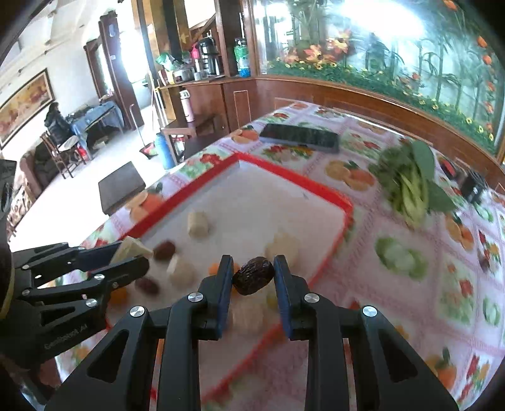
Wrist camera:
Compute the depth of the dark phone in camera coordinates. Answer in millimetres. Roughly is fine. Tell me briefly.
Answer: Approximately 365mm.
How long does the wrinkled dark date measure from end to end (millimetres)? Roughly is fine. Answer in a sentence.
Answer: I'd say 27mm.
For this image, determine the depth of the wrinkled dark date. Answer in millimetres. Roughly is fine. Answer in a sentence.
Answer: It's roughly 109mm from the lens.
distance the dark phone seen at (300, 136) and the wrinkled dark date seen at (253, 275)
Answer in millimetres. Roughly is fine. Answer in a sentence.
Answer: I'd say 333mm.
